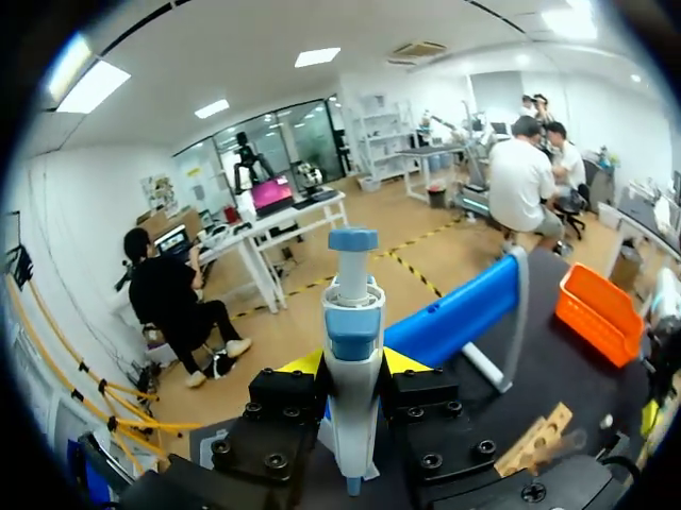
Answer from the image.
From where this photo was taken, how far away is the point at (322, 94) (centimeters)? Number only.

434.0

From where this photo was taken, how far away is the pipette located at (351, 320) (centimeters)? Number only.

8.3

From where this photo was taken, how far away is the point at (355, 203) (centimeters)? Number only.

362.6

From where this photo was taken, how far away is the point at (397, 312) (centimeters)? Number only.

154.7

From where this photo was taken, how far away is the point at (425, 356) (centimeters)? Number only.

19.5

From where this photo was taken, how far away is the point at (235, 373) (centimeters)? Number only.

136.9

